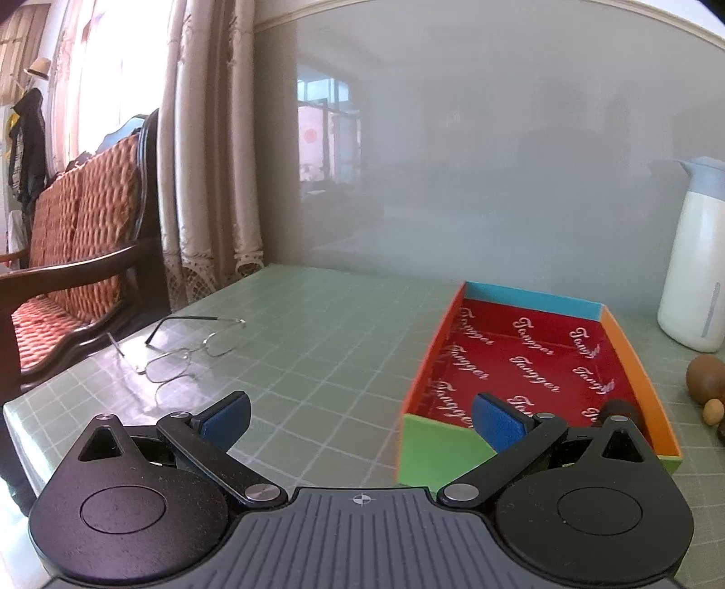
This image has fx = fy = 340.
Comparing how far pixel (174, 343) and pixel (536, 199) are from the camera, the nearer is pixel (174, 343).
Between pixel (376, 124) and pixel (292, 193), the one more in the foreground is pixel (376, 124).
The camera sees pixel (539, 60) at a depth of 36.0 cm.
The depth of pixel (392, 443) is 21.9 cm.
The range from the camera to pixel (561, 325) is 32.6 cm.
